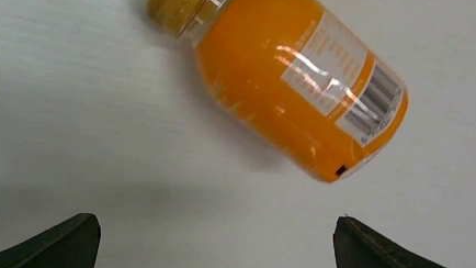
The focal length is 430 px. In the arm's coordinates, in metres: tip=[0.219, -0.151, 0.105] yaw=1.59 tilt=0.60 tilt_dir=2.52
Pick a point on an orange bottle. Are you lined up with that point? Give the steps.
Orange bottle: at (283, 65)
Where the gripper would land if it went straight down: (155, 143)
Error right in the picture ≈ 0.040 m
Error up in the picture ≈ 0.047 m
Picture right, in the arm's axes = (cos(yaw), sin(yaw)) = (cos(1.59), sin(1.59)) = (-0.019, 1.000)
Picture up, in the arm's axes = (-sin(yaw), cos(yaw)) = (-1.000, -0.019)
Move = error right × picture right + error up × picture up = 0.040 × (-0.019, 1.000) + 0.047 × (-1.000, -0.019) = (-0.048, 0.039) m
Target = tip + move = (0.219, -0.151) + (-0.048, 0.039) = (0.171, -0.112) m
Length of the move = √((-0.048)² + 0.039²) = 0.062 m
Lined up (within 0.02 m)? 0.062 ≥ 0.02, so no
